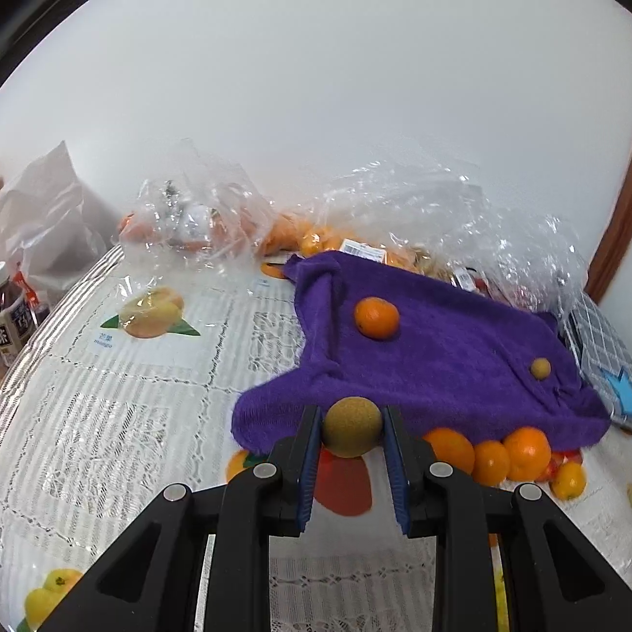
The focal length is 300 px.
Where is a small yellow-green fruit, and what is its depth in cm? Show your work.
Location: (351, 430)
Opposite edges: (352, 396), (352, 457)
Size in pixels = 457 - 396 = 61 px
Actual size: about 2.4 cm
Depth = focal length * actual size / size in pixels = 300 * 2.4 / 61 = 11.8 cm
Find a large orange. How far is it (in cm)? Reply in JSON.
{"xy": [527, 446], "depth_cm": 17.6}
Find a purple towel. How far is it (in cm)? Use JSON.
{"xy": [454, 367], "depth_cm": 27.7}
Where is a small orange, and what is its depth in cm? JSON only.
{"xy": [451, 446], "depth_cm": 16.7}
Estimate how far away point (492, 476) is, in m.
0.168
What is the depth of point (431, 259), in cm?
41.3
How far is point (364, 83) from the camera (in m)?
0.328
